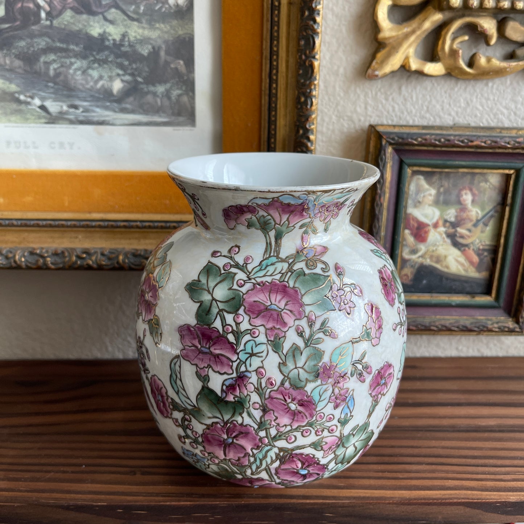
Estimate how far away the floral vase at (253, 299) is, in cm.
36.9
